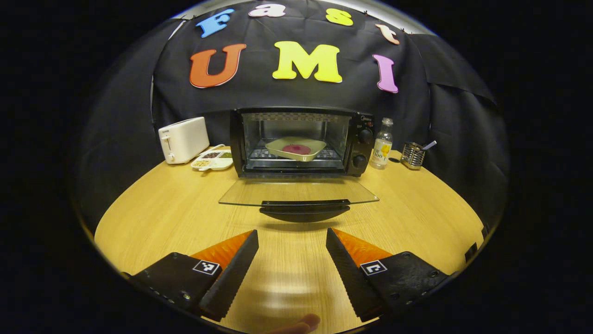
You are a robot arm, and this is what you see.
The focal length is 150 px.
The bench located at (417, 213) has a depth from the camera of 23.3 centimeters.
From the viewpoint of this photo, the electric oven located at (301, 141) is 43.5 centimeters away.
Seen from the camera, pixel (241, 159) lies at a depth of 32.0 centimeters.
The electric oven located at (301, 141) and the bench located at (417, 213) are 38.4 centimeters apart.
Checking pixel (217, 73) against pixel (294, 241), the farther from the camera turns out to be pixel (217, 73).
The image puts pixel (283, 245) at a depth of 19.3 centimeters.
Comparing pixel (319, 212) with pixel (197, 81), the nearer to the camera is pixel (319, 212).
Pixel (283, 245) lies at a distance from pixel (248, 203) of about 12.1 centimeters.
